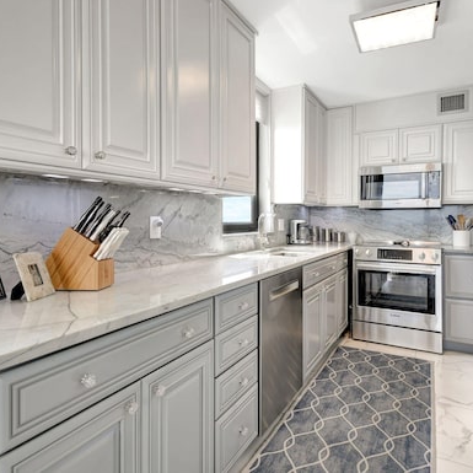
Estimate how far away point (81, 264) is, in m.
1.29
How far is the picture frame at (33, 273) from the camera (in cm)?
116.8
